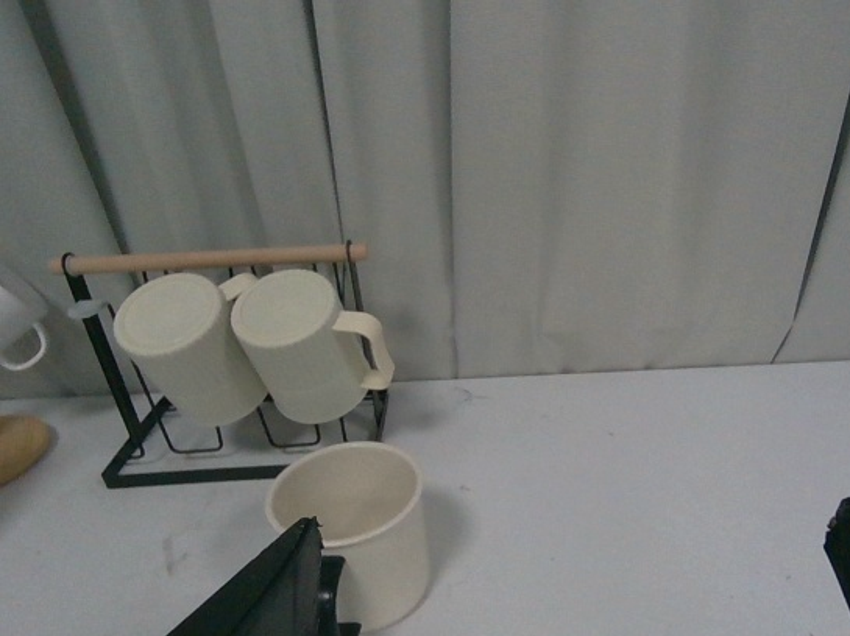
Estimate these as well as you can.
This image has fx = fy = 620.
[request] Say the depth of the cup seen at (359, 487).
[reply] 43.6 centimeters.
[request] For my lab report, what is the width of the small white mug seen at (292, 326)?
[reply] 7.7 centimeters.
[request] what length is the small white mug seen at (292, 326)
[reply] 11.8 centimeters.
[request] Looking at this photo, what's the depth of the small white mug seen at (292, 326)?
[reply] 42.5 centimeters.
